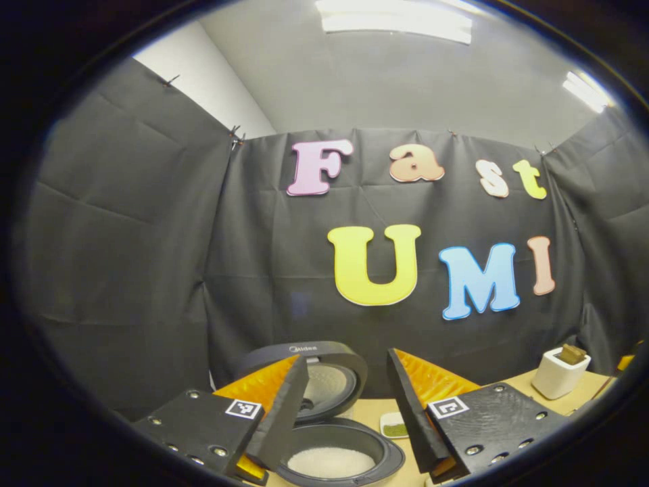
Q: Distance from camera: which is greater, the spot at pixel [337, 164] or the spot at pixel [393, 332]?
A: spot at pixel [337, 164]
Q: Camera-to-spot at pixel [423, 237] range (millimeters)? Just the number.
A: 764
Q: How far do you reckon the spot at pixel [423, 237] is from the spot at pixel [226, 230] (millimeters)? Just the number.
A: 805
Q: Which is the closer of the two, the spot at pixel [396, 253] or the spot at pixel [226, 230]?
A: spot at pixel [396, 253]
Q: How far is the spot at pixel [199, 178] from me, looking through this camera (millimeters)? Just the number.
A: 820
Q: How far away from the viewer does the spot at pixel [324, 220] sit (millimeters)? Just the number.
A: 838
